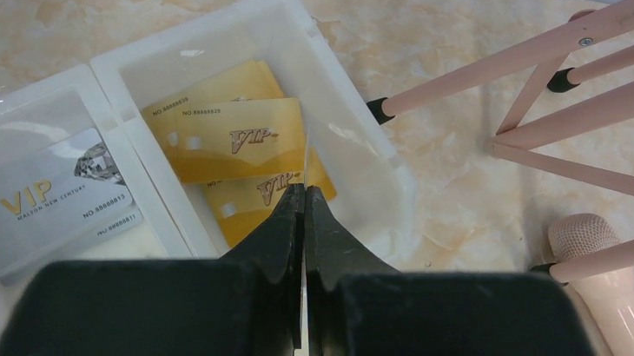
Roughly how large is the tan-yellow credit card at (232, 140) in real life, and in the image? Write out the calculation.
Physical size ≈ 8.5 cm
Opposite edges: (177, 145), (303, 135)
Size in pixels = sqrt((303 - 177)^2 + (145 - 135)^2) = 126 px
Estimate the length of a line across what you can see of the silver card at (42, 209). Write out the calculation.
Physical size ≈ 5.6 cm
Opposite edges: (19, 160), (59, 245)
Size in pixels = sqrt((59 - 19)^2 + (245 - 160)^2) = 94 px
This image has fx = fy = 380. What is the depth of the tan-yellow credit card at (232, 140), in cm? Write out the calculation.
Distance from the camera = focal length * physical size / size in pixels = 380 * 8.5 / 126 = 25.6 cm
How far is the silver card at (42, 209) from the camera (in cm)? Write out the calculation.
Distance from the camera = focal length * physical size / size in pixels = 380 * 5.6 / 94 = 22.6 cm
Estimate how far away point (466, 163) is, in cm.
31.0
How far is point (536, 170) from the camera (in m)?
0.322
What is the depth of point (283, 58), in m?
0.255
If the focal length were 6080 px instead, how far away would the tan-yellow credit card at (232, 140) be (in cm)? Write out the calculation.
Distance from the camera = focal length * physical size / size in pixels = 6080 * 8.5 / 126 = 410.2 cm
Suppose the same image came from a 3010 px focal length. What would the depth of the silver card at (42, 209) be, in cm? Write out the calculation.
Distance from the camera = focal length * physical size / size in pixels = 3010 * 5.6 / 94 = 179.3 cm
